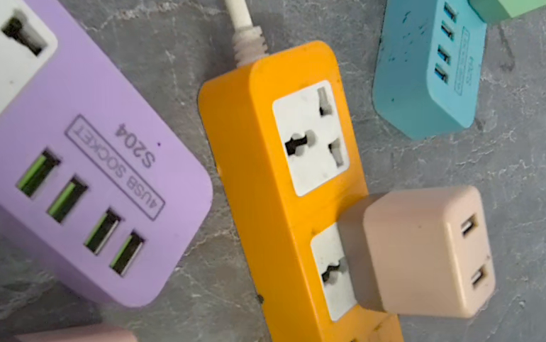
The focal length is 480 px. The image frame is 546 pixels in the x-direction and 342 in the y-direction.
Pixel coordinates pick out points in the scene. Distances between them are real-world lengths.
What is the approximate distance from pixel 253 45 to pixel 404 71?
0.10 metres

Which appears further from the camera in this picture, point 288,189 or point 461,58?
point 461,58

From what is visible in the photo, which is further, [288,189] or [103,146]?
[288,189]

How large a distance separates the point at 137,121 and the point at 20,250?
2.08 inches

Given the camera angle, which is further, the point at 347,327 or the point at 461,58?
the point at 461,58

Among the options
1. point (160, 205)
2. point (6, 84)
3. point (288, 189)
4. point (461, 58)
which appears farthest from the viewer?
point (461, 58)

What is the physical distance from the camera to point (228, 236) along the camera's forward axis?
19.5 cm

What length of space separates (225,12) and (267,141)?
63mm

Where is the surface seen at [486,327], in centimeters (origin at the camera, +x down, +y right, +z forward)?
(10.4, 14.7, 34.3)

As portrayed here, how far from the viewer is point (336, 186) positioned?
196 mm

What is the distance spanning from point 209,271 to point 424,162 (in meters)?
0.17

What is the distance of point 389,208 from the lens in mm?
181

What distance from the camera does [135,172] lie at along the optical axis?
0.445 feet

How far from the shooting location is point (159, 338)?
0.17 m

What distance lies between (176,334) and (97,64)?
9.5cm

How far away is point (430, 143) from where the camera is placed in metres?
0.31

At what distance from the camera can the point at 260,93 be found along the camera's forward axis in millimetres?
172

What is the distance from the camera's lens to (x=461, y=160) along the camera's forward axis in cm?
33.4

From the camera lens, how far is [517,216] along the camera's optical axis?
15.24 inches

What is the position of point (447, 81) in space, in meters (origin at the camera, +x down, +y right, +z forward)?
(-0.039, 0.085, 0.262)

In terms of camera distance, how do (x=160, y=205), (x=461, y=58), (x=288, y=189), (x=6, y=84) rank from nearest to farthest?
(x=6, y=84), (x=160, y=205), (x=288, y=189), (x=461, y=58)

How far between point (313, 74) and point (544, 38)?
32.8 cm

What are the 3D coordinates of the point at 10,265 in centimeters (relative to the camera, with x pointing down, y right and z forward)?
(2.7, -8.1, 13.6)
